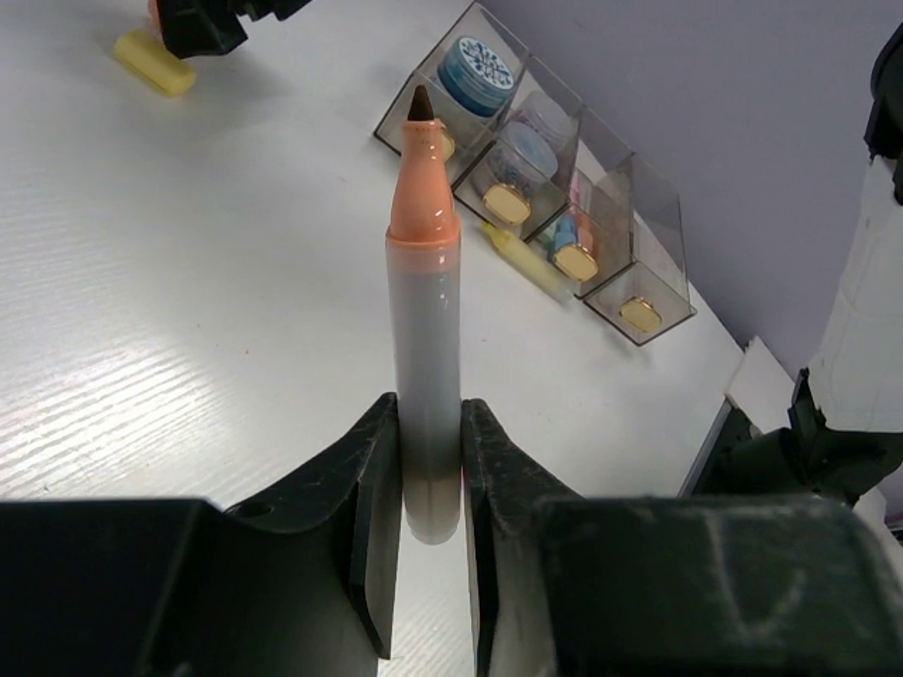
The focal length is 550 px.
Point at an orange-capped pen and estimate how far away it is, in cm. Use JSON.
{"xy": [425, 325], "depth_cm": 11.0}
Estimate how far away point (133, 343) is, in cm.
25.2
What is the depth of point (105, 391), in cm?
23.5
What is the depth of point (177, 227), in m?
0.295
